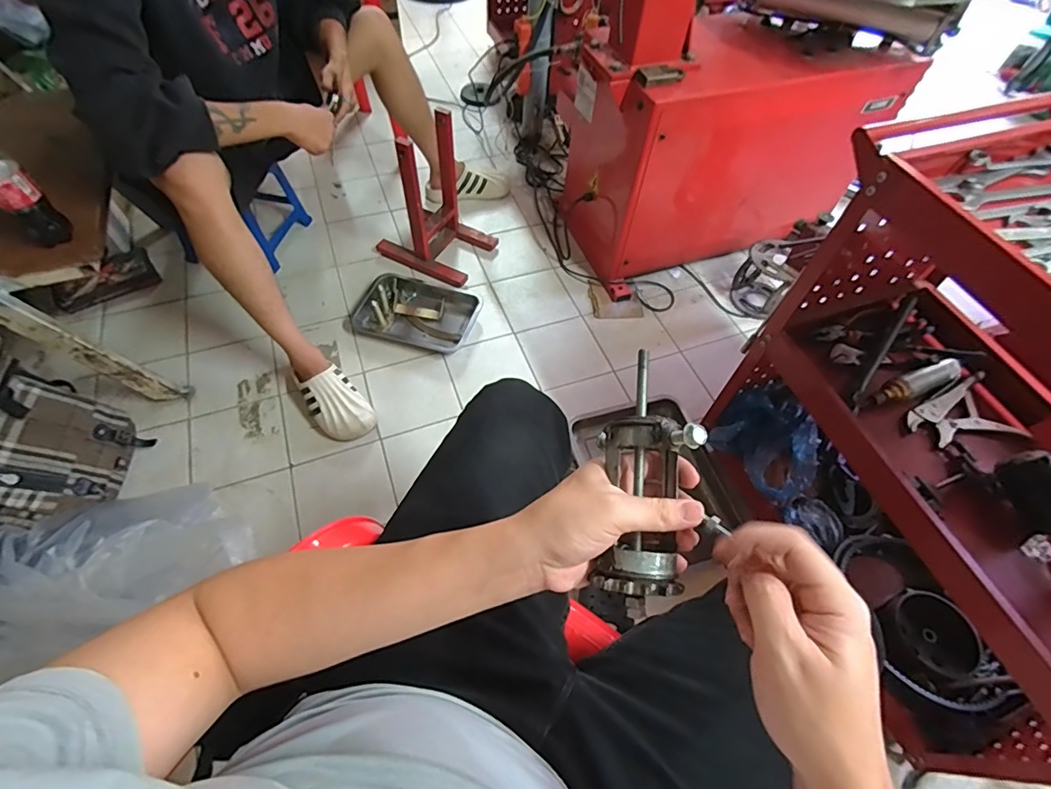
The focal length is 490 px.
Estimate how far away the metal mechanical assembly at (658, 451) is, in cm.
30.9
